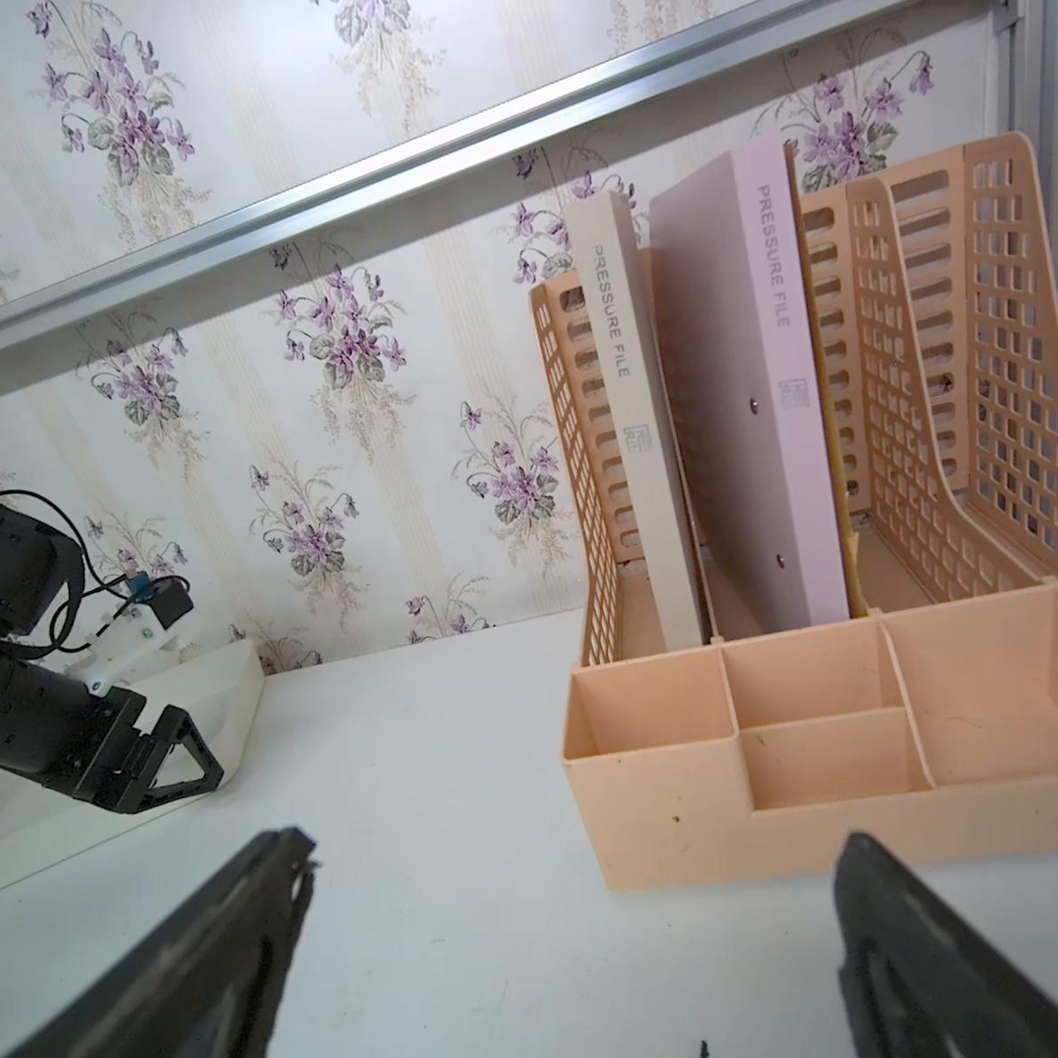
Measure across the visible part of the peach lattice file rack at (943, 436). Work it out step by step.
Actual size ≈ 42.5 cm
Endpoints: (917, 160), (983, 855)
Size in the image = sqrt((983 - 917)^2 + (855 - 160)^2) = 698 px
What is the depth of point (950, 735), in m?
0.300
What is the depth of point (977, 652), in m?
0.298
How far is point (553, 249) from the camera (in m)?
0.502
